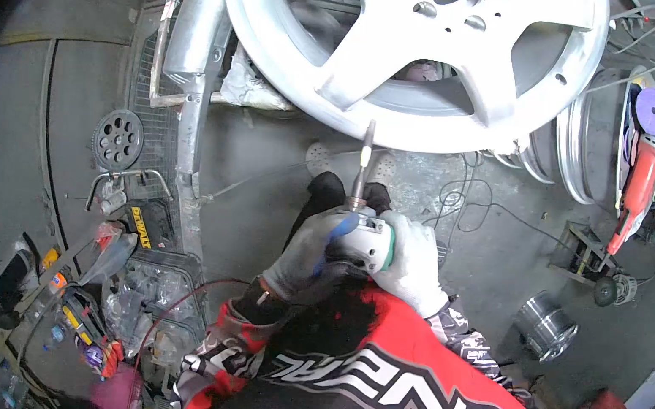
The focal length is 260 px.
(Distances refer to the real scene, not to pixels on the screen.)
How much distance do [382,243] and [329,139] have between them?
81.1 cm

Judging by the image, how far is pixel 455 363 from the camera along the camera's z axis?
0.221 m

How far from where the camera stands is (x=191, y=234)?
1.288 m

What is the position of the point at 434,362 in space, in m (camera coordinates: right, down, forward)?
(0.110, 0.164, 0.215)

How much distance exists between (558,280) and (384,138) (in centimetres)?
193.1

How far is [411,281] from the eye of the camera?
0.341 m

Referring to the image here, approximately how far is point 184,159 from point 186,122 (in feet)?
0.211

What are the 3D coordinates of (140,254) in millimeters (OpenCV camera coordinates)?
(-1112, 268, 1219)

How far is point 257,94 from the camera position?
0.387 metres

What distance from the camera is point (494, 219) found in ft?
3.854

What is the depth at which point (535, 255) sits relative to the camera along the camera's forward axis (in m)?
1.265

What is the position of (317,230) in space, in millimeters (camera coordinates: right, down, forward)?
(-12, 32, 313)

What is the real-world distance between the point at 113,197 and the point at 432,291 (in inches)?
60.07

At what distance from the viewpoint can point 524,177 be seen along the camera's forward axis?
117.3 cm

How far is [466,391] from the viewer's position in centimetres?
18.1

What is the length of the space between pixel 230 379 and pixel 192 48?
0.487 m

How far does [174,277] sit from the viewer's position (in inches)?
45.21
